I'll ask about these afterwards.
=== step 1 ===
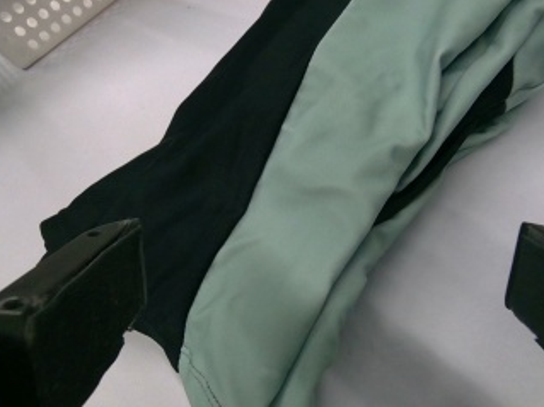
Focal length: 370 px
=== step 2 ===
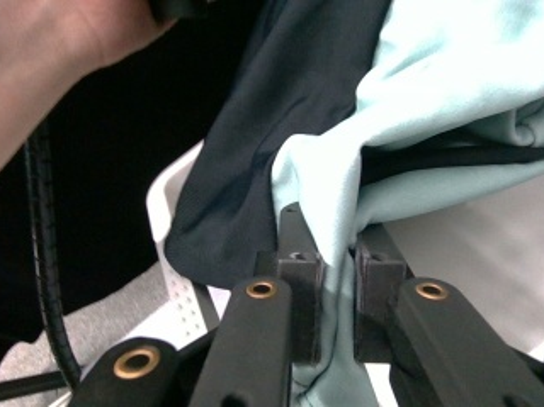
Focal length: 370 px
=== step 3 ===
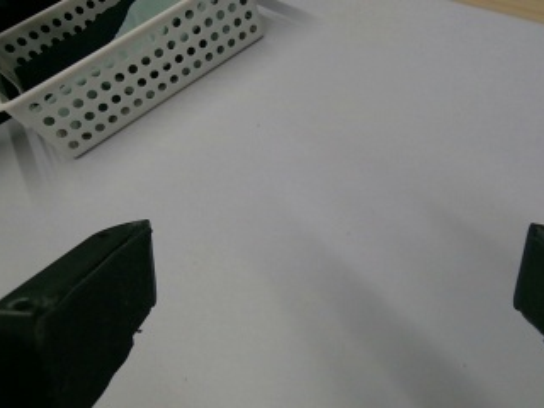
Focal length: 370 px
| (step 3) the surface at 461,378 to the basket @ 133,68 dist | 35 centimeters |
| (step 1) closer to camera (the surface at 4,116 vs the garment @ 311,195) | The garment @ 311,195 |
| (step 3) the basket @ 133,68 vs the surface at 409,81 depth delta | 6 centimeters |
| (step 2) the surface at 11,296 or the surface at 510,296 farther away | The surface at 11,296 |
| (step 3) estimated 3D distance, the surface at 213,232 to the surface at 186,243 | 2 centimeters |
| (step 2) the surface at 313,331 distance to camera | 7 centimeters |
